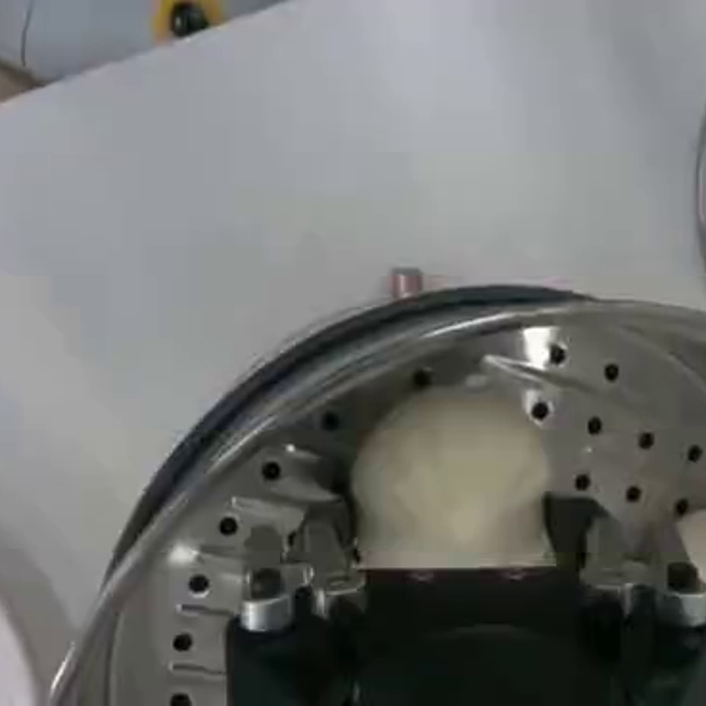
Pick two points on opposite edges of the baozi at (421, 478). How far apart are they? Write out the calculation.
Physical size ≈ 6.2 cm
Edge pixels: (351, 481), (547, 473)
Size in the image = sqrt((547 - 351)^2 + (481 - 473)^2) = 196 px
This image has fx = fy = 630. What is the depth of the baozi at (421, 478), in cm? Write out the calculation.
Depth = focal length * physical size / size in the image = 630 * 6.2 / 196 = 19.9 cm
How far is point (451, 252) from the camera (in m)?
0.379
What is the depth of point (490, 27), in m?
0.368
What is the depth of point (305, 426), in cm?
22.2
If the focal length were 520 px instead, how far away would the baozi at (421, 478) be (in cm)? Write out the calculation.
Depth = focal length * physical size / size in the image = 520 * 6.2 / 196 = 16.4 cm
